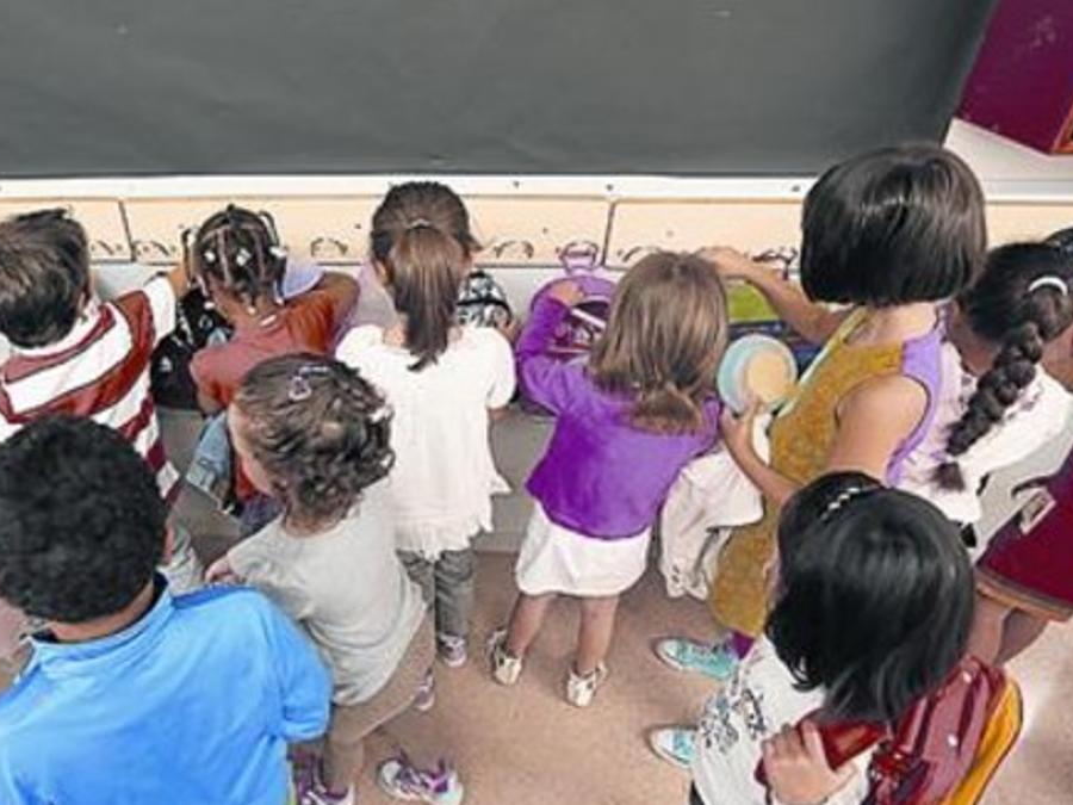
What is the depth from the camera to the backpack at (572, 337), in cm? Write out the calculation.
Opposite edges: (600, 252), (516, 402)
Actual size parallel to the image plane ≈ 28.2 cm
Size in the image = √((600 − 516)² + (402 − 252)²) = 172 px
Focal length ≈ 1160 px
Distance = focal length × actual size / size in the image = 1160 × 28.2 / 172 = 190.2 cm
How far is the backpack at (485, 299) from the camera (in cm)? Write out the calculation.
Opposite edges: (484, 270), (484, 326)
Actual size parallel to the image plane ≈ 9.4 cm
Size in the image = 326 − 270 = 56 px
Distance = focal length × actual size / size in the image = 1160 × 9.4 / 56 = 194.7 cm
